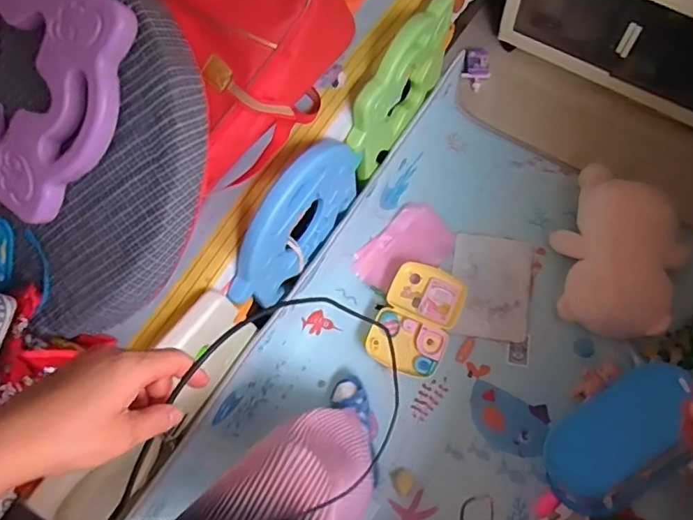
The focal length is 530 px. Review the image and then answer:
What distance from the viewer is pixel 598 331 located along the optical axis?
4.305 ft

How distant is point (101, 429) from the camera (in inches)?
14.32

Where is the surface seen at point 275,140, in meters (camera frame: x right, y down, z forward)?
(-0.120, -0.207, 0.923)

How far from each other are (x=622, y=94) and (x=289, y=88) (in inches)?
47.97

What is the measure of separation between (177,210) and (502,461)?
0.976 m

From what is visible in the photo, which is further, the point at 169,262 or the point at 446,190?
the point at 446,190

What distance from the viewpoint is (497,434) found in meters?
1.311

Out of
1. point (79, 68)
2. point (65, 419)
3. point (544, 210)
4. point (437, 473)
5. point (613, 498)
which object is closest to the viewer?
point (65, 419)

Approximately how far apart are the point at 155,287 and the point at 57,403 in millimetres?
500

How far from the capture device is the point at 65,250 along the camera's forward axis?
0.832m

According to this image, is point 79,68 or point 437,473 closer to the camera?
point 79,68

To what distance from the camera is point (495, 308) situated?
4.506 ft

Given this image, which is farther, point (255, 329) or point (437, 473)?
point (437, 473)

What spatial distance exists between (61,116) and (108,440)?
1.868ft

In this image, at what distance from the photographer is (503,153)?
5.061ft

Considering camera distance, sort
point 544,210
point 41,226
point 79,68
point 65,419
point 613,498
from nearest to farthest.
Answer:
point 65,419 → point 79,68 → point 41,226 → point 613,498 → point 544,210

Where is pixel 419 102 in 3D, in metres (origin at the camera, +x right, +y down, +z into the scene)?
(0.178, -0.379, 1.264)

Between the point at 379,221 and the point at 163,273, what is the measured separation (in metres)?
0.742

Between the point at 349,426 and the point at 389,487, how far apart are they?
9.93 inches

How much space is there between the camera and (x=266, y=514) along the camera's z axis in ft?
2.244

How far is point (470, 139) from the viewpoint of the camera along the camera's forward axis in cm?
155.2

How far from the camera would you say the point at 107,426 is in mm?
366

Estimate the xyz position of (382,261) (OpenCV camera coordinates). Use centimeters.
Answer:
(10.2, 0.3, 146.2)
